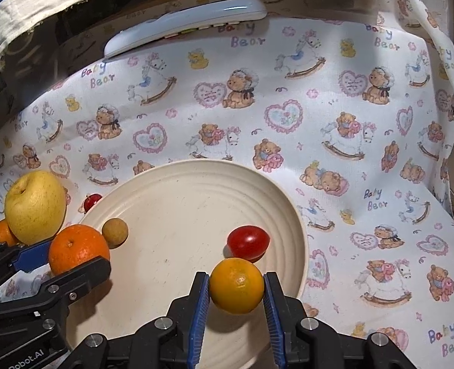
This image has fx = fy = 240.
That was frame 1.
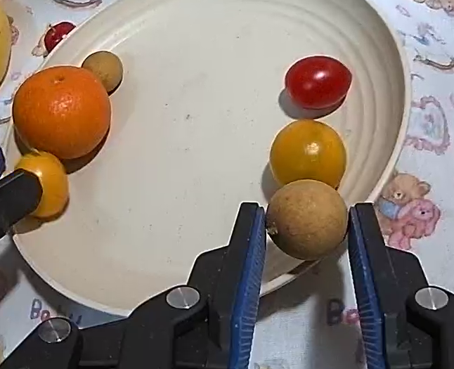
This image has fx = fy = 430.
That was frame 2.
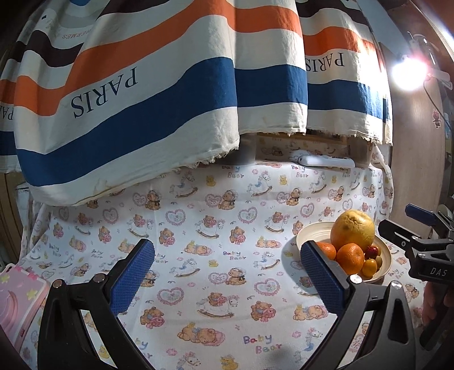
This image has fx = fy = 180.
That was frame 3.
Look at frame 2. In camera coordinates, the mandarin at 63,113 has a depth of 182 mm.
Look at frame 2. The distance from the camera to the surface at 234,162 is 184 mm.
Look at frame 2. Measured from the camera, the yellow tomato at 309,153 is 149 mm away.
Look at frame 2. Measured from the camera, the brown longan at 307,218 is 114 mm away.
